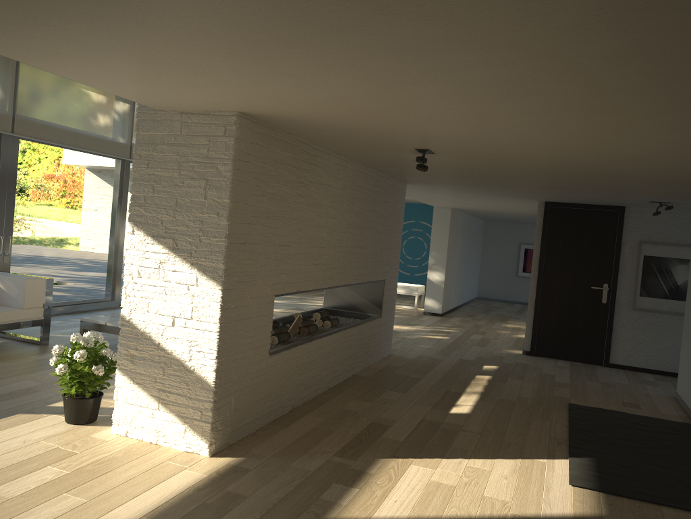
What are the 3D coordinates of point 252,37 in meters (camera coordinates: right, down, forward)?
(-0.31, -0.71, 1.99)

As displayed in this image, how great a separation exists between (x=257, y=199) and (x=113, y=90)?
3.28 feet

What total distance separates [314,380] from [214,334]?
158cm

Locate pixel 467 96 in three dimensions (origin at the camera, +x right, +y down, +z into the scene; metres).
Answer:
(0.51, -0.66, 2.53)

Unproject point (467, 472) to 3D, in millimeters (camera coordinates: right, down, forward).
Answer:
(720, 1293, 3519)

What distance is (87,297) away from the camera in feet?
26.0

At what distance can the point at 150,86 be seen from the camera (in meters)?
2.90

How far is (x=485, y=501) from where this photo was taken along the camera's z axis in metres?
3.13

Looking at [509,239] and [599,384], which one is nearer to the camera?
[599,384]

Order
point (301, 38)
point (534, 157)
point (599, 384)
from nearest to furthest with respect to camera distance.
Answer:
point (301, 38)
point (534, 157)
point (599, 384)

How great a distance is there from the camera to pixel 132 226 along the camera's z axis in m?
3.57

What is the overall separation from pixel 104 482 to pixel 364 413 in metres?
2.02

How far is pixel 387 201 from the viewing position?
6.19m

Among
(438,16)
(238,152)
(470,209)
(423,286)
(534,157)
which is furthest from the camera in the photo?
(423,286)

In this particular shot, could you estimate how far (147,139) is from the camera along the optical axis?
3.54m

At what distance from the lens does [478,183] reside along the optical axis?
238 inches

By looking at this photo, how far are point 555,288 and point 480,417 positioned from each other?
132 inches

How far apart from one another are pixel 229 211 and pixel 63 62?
1.13m

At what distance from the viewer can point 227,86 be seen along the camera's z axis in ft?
8.98

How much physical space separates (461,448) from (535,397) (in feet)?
5.96

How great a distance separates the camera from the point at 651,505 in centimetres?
328

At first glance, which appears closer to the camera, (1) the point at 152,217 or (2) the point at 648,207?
(1) the point at 152,217

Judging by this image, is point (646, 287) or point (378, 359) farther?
point (646, 287)
